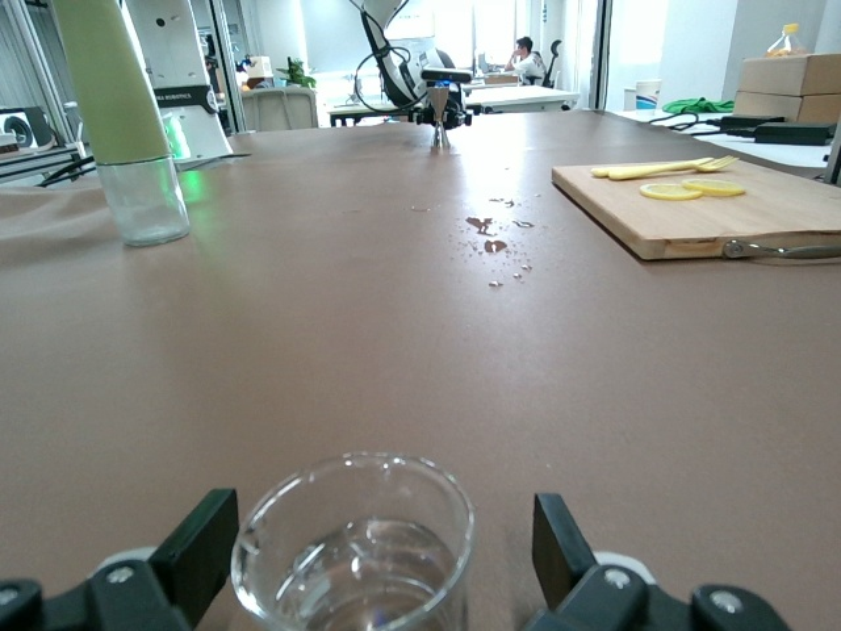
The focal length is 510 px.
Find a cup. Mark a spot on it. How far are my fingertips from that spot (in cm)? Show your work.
Where the fingertips would meet: pixel (390, 503), depth: about 16.4 cm
Cup: pixel (354, 538), depth: about 16.6 cm
Forward = object depth - fingertip depth = 16.6 - 16.4 = 0.2 cm
Right of the fingertips: about -1.2 cm
Down from the fingertips: about 1.2 cm
Straight-line distance = sqrt(forward^2 + right^2 + down^2) = sqrt(0.2^2 + (-1.2)^2 + 1.2^2) = 1.7 cm
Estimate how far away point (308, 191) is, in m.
0.716
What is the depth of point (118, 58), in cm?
46.6
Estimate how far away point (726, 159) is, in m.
0.636
